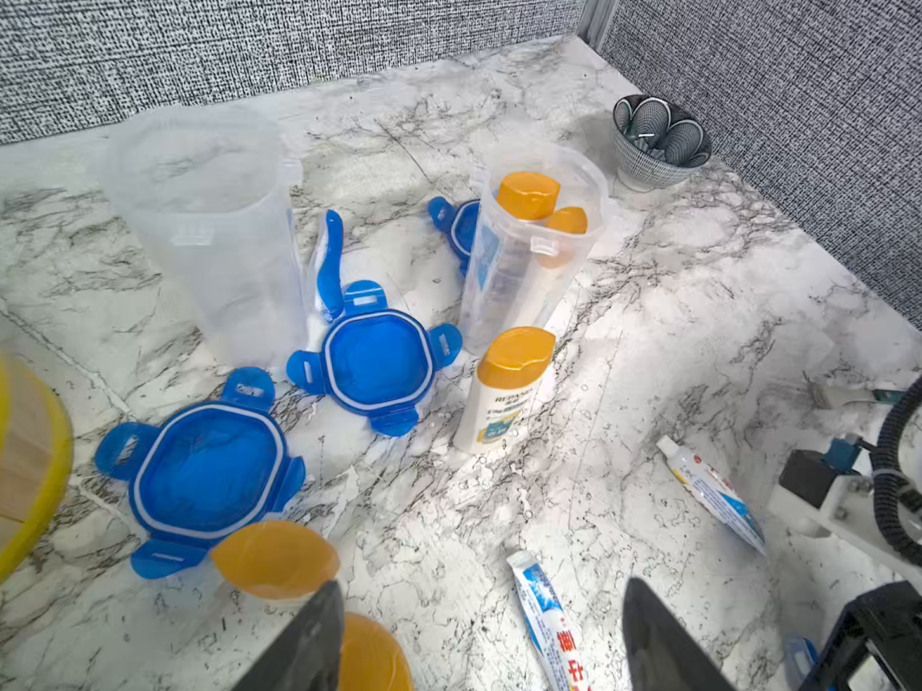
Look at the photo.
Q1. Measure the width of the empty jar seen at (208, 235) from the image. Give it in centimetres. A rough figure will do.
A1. Something like 7 cm.

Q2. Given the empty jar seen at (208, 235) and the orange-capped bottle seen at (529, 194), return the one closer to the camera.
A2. The empty jar sits closer.

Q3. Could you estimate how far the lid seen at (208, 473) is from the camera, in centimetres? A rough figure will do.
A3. The depth is 26 cm.

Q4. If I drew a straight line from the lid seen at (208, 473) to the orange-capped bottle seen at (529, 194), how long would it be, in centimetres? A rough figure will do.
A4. They're about 26 cm apart.

